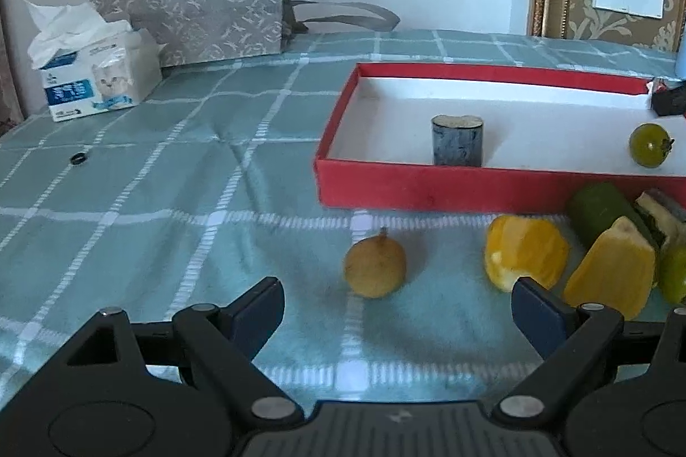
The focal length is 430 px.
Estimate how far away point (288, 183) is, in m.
0.279
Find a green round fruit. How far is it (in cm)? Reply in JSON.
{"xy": [650, 145], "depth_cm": 28.6}
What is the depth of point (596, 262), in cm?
16.8
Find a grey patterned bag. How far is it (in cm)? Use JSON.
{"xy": [199, 15], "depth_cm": 48.1}
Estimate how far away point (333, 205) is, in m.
0.256
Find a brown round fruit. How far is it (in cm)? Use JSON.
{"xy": [375, 265], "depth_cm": 19.0}
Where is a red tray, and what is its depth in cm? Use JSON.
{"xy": [516, 190], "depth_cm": 24.0}
